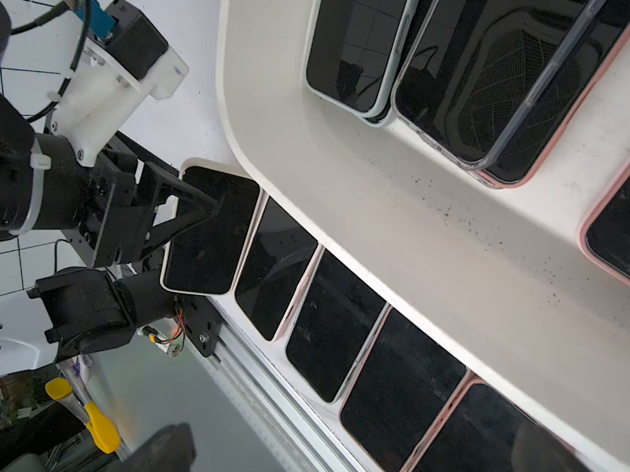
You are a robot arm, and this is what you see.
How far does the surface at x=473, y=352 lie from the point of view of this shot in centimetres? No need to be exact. 17 centimeters
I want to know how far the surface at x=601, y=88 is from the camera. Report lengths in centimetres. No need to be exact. 18 centimeters
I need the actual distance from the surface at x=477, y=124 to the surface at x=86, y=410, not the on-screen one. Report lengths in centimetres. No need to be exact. 91 centimeters
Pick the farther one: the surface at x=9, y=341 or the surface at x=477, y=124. the surface at x=9, y=341
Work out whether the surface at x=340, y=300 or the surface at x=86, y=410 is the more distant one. the surface at x=86, y=410
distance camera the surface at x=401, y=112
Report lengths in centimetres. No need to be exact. 23 centimeters
